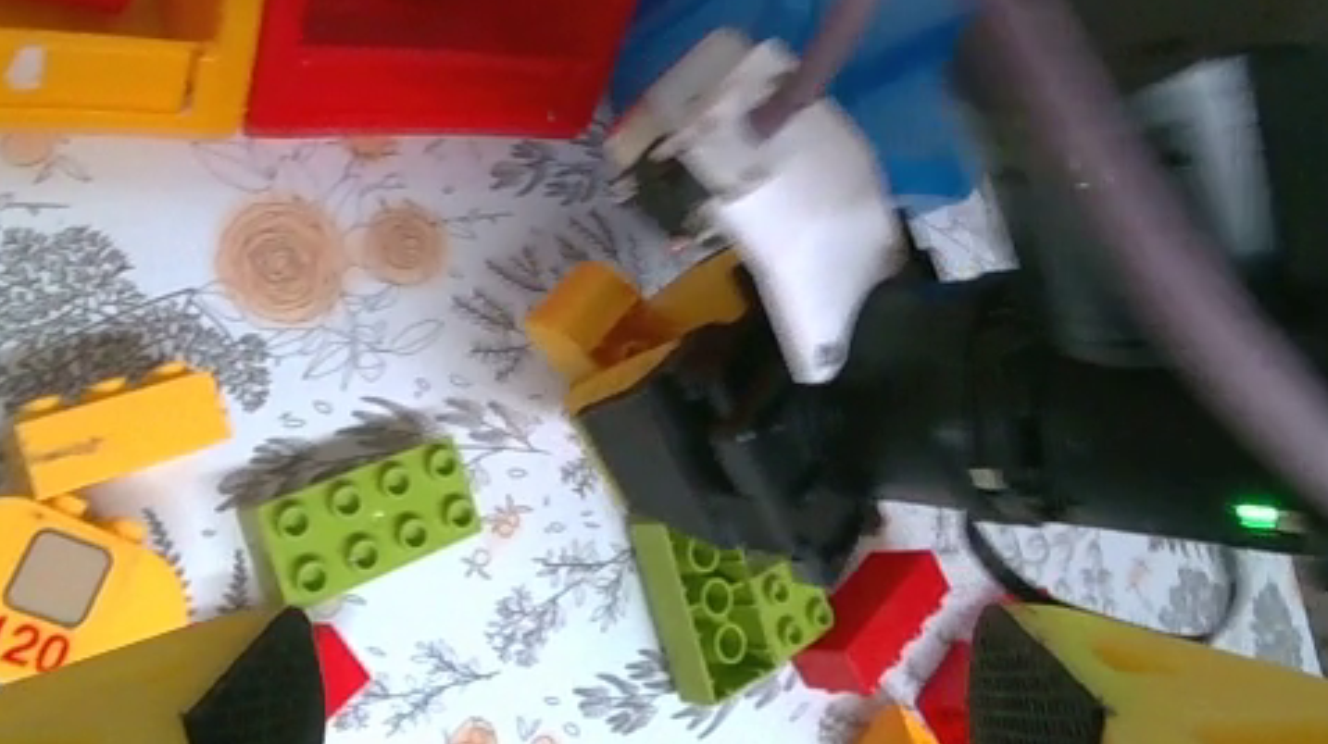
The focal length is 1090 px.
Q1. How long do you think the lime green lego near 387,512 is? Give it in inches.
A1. 2.5 inches

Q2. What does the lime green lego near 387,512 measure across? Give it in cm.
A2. 3.0 centimetres

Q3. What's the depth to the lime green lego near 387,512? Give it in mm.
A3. 316 millimetres

